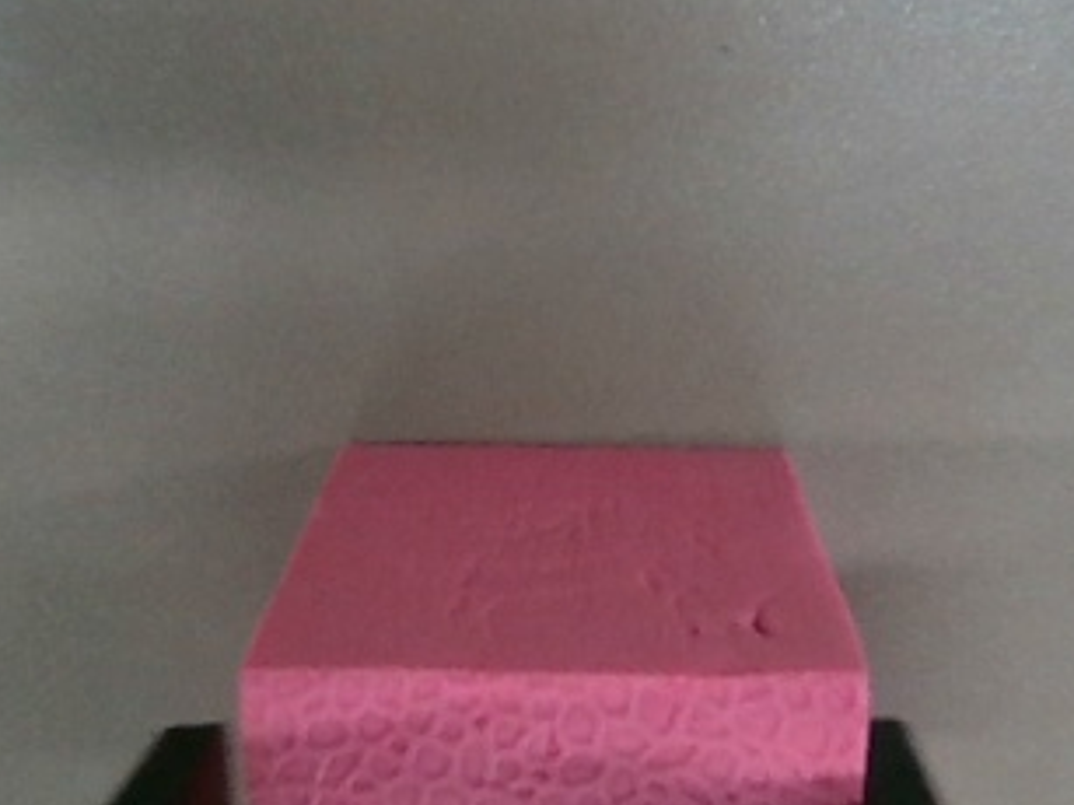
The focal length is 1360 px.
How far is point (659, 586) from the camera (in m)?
0.144
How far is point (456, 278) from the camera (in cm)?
17.6
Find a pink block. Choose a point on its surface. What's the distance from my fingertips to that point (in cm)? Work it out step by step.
Where the fingertips would meet: pixel (535, 771), depth ~ 16.4 cm
Pink block: pixel (557, 708), depth ~ 12.6 cm
Ahead = object depth - fingertip depth = 12.6 - 16.4 = -3.8 cm
Right of the fingertips ~ 0.5 cm
Down from the fingertips ~ -2.0 cm
Straight-line distance = sqrt(ahead**2 + right**2 + down**2) = sqrt((-3.8)**2 + 0.5**2 + (-2.0)**2) = 4.3 cm
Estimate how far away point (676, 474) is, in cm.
17.2
